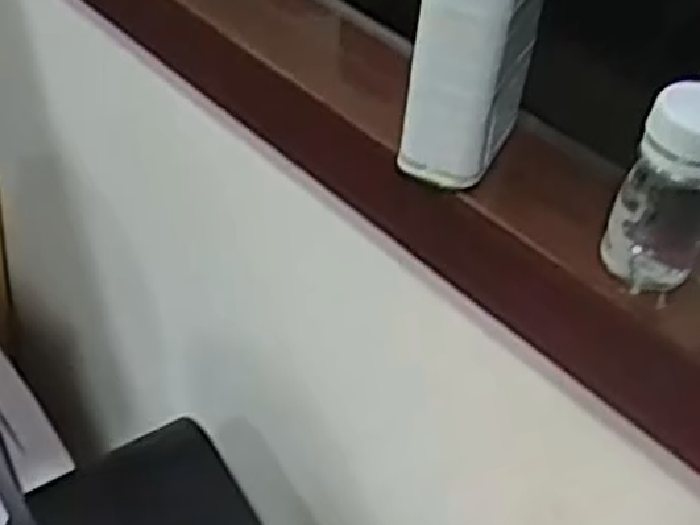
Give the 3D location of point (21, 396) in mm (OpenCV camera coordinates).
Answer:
(-298, 122, 867)

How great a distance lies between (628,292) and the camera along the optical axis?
376 millimetres

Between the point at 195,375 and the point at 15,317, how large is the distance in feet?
1.329

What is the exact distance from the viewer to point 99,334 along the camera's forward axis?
0.888 metres

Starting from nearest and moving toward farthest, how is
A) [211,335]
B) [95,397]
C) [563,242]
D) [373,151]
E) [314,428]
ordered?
[563,242] → [373,151] → [314,428] → [211,335] → [95,397]

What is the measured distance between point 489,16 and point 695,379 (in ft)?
0.503

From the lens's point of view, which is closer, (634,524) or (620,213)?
(620,213)

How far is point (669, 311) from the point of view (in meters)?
0.370

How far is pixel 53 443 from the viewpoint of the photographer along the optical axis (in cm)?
87.1

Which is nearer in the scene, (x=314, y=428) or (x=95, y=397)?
(x=314, y=428)

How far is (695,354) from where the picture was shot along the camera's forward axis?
1.152 ft

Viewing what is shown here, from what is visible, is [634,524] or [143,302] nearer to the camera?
[634,524]

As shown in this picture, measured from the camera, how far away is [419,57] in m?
0.390

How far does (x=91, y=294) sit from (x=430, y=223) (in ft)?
1.658

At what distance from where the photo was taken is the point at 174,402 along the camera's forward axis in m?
0.776

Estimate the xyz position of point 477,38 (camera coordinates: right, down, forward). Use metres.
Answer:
(0.049, -0.085, 0.372)

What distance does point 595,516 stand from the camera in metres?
0.438

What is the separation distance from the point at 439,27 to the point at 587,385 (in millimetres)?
158

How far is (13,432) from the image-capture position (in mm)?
860

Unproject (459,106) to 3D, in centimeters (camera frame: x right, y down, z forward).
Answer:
(4.4, -6.3, 39.0)

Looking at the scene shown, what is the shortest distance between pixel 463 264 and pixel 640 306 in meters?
0.091

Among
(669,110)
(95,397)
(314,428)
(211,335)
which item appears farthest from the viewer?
(95,397)

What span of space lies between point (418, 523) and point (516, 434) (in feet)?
0.443
